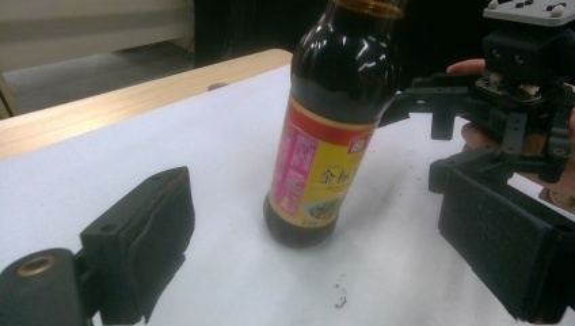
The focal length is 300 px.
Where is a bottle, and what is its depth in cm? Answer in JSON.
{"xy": [346, 69], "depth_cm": 15.1}
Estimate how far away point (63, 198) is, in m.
0.244
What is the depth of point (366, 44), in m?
0.149
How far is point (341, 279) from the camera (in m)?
0.239
